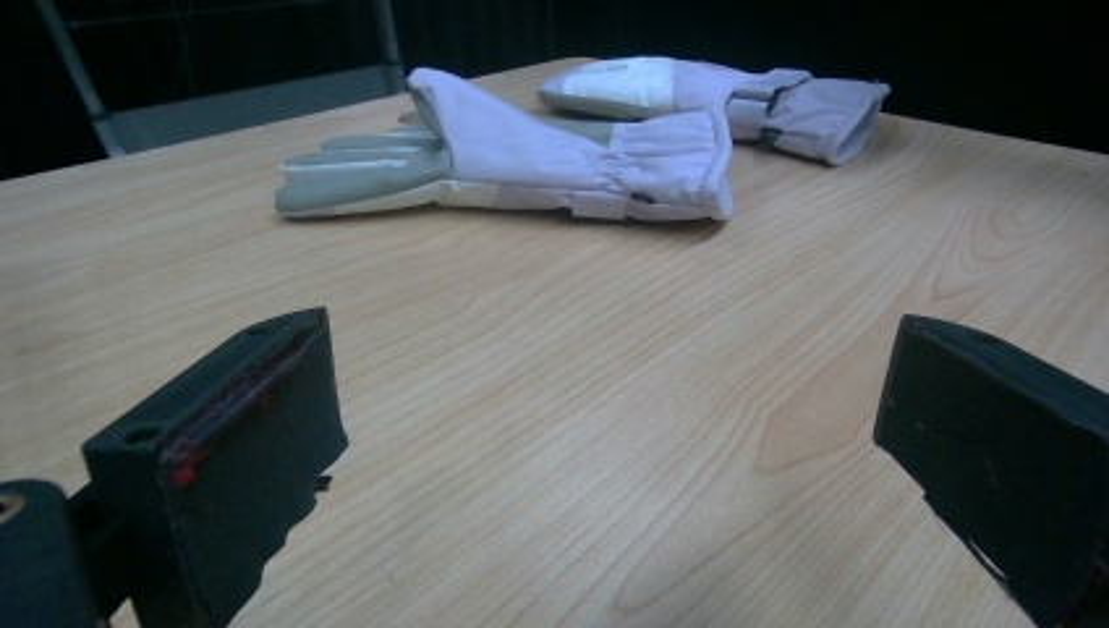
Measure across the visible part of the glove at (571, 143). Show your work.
True size ~ 23.6 cm
Endpoints: (328, 142), (731, 145)
Size in the image = sqrt((731 - 328)**2 + (145 - 142)**2) = 403 px
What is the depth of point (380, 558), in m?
0.142
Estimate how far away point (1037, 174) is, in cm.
33.0
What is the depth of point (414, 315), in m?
0.231
